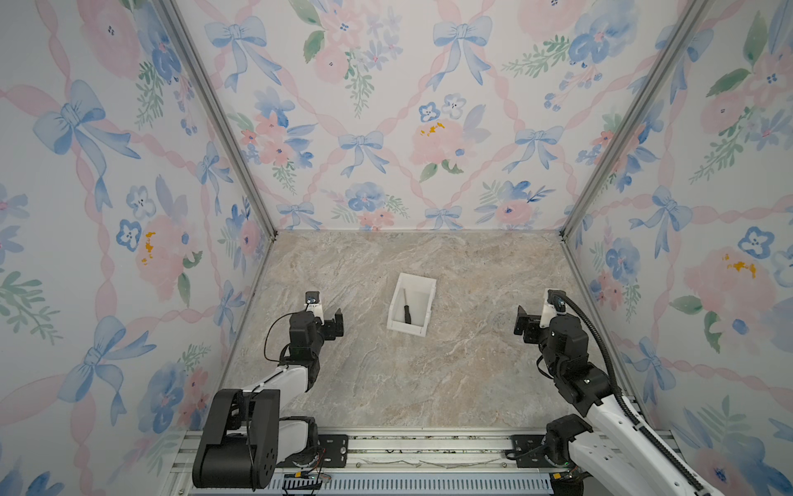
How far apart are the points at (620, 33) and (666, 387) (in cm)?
89.3
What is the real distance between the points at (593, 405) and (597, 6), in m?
0.87
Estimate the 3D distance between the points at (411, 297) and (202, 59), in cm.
88.0
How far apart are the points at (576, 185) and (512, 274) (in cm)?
38.5
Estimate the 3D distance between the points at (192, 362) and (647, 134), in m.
1.38
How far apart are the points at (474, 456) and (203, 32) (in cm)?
122.5
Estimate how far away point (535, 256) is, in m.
1.15
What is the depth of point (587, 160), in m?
1.01
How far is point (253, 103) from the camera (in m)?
0.88
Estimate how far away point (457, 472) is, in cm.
73.7
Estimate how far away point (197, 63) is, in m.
0.78
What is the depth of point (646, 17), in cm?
72.8
